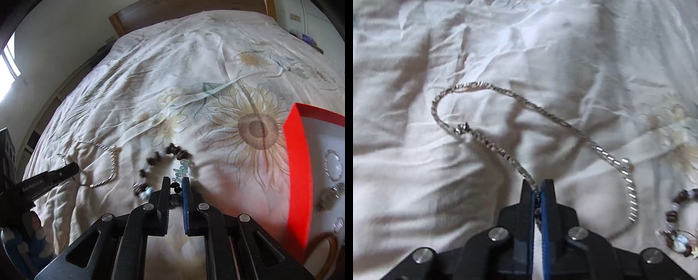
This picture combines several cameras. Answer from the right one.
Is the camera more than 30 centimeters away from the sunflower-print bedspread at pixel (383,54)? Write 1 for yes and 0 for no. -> 0
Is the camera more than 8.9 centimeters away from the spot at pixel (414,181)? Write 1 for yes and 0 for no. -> 1
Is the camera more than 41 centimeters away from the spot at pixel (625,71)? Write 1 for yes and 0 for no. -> 0
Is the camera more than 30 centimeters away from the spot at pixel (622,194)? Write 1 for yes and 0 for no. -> 0
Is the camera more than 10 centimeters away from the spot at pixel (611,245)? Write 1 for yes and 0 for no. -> 0
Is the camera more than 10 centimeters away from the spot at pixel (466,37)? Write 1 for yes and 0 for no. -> 1
